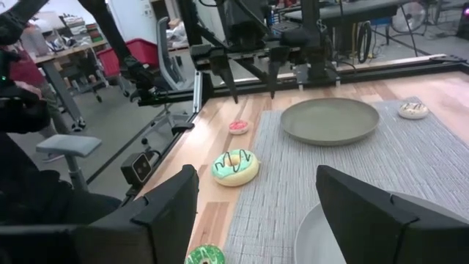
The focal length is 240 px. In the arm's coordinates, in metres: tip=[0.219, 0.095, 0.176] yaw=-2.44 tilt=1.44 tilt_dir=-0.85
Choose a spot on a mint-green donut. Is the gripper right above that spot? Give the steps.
Mint-green donut: at (222, 171)
Where the gripper would land: below the image
Gap right in the image ≈ -0.058 m
Gap up in the image ≈ 0.235 m
Image right, in the arm's axes = (cos(yaw), sin(yaw)) = (cos(-2.44), sin(-2.44)) = (-0.764, -0.645)
Image up, in the arm's axes = (-sin(yaw), cos(yaw)) = (0.645, -0.764)
Move = gap right * image right + gap up * image up = -0.058 * (-0.764, -0.645) + 0.235 * (0.645, -0.764) = (0.196, -0.142) m
Target = tip + move = (0.219, 0.095) + (0.196, -0.142) = (0.415, -0.047) m
Length of the move = sqrt(0.196^2 + (-0.142)^2) = 0.242 m
Lined up (within 0.02 m)? 0.242 >= 0.02, so no
